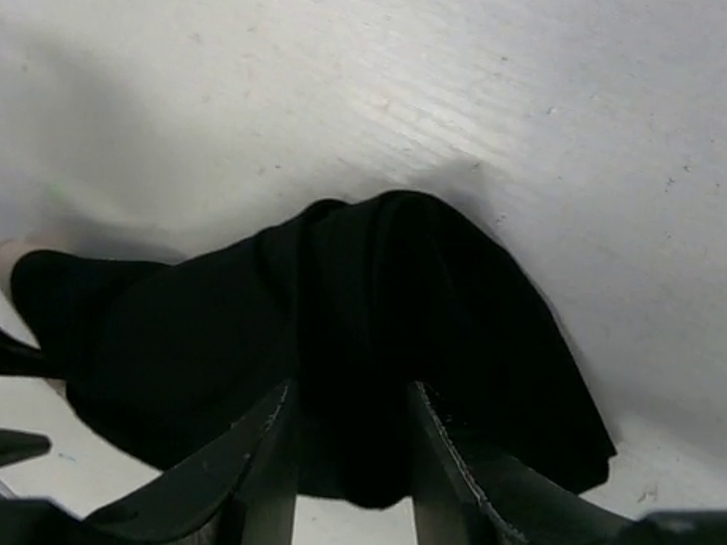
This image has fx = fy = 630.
3D distance between the spot at pixel (575,232) and the black underwear at (363,311) (mm): 53
lens-to-spot at pixel (575,232) distance (mm): 144
the spot at pixel (236,411) distance from the spot at pixel (436,45) (mm): 123
the black underwear at (363,311) distance from viewpoint (mm): 151
real distance the spot at pixel (382,11) to the spot at pixel (65,327) (mm): 167
the spot at pixel (157,298) distance from the spot at pixel (190,514) (mm): 147
